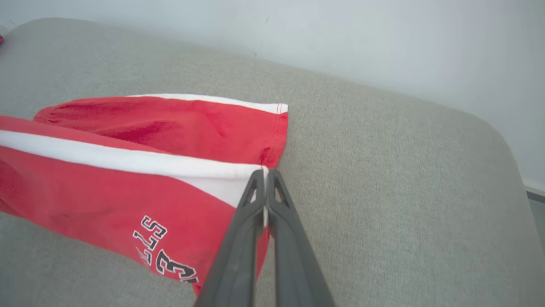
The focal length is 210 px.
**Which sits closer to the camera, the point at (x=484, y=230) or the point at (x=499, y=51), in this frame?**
point at (x=484, y=230)

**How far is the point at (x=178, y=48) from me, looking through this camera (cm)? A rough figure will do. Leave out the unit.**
37

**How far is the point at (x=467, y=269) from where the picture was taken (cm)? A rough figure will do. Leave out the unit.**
23

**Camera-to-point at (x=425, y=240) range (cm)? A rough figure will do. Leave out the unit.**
24

